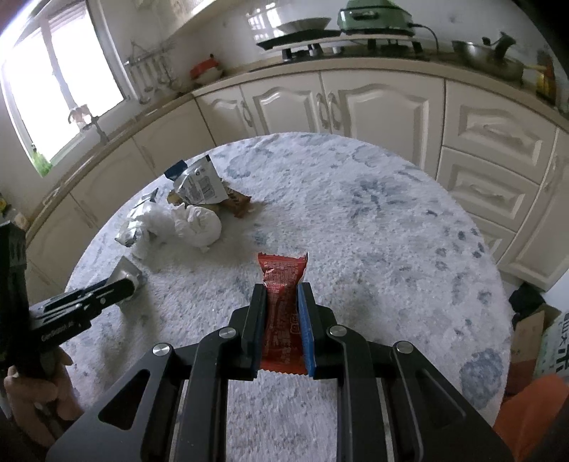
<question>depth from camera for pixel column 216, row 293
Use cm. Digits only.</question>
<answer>16.4</answer>
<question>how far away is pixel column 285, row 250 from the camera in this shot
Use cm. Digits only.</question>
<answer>17.5</answer>
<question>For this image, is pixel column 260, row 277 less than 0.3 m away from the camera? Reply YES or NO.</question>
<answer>YES.</answer>
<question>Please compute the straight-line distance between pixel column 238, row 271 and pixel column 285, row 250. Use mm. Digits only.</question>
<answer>42</answer>
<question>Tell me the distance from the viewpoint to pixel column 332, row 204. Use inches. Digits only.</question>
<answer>7.7</answer>
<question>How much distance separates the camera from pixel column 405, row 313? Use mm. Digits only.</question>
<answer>114</answer>
